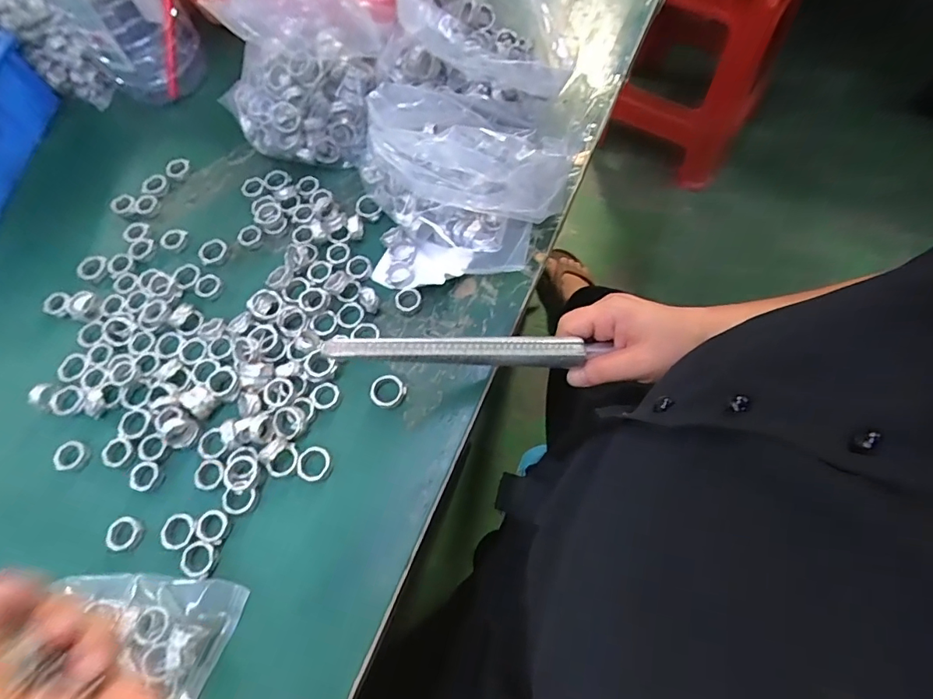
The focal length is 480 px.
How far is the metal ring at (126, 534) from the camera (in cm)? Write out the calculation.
Opposite edges: (105, 534), (142, 534)
True size ≈ 2.5 cm
Apparent size = 142 - 105 = 37 px
Depth = focal length * true size / apparent size = 480 * 2.5 / 37 = 32.4 cm
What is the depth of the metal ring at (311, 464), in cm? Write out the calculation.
Opposite edges: (314, 445), (314, 482)
True size ≈ 2.6 cm
Apparent size = 482 - 445 = 37 px
Depth = focal length * true size / apparent size = 480 * 2.6 / 37 = 33.7 cm
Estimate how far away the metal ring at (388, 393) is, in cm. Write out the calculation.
Opposite edges: (369, 392), (406, 392)
True size ≈ 2.7 cm
Apparent size = 406 - 369 = 37 px
Depth = focal length * true size / apparent size = 480 * 2.7 / 37 = 35.0 cm
